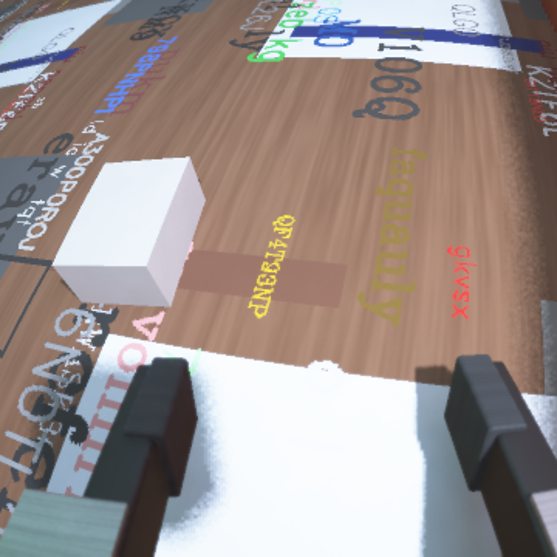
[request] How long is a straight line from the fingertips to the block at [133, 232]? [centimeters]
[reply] 8.3 cm
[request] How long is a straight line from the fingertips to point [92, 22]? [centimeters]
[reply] 40.6 cm
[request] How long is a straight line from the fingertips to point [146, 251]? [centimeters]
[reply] 7.3 cm
